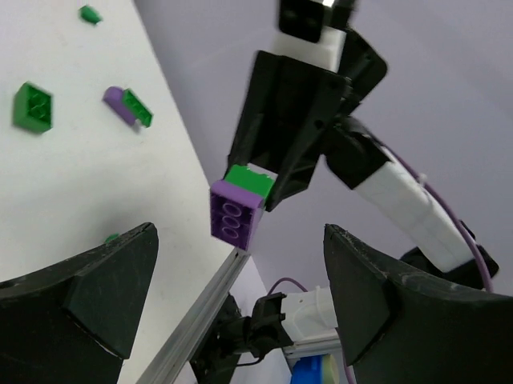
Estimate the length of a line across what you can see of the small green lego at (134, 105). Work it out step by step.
Real span ≈ 6.6 cm
Edges: (123, 92), (150, 123)
Apparent span = √((150 - 123)² + (123 - 92)²) = 41 px
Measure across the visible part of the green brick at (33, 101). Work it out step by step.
Real span ≈ 5.4 cm
Edges: (31, 130), (35, 86)
Apparent span = √((35 - 31)² + (130 - 86)²) = 44 px
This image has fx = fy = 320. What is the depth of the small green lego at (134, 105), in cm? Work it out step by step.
Distance from the camera = focal length · real span / apparent span = 320 · 6.6 / 41 = 51.5 cm
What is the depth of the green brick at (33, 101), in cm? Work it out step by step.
Distance from the camera = focal length · real span / apparent span = 320 · 5.4 / 44 = 39.3 cm
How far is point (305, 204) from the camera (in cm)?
79.0
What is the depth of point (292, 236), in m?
0.819
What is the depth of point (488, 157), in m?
0.657
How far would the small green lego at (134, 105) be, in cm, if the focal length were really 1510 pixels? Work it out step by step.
Distance from the camera = focal length · real span / apparent span = 1510 · 6.6 / 41 = 243.1 cm
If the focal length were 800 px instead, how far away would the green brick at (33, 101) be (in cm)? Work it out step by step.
Distance from the camera = focal length · real span / apparent span = 800 · 5.4 / 44 = 98.2 cm
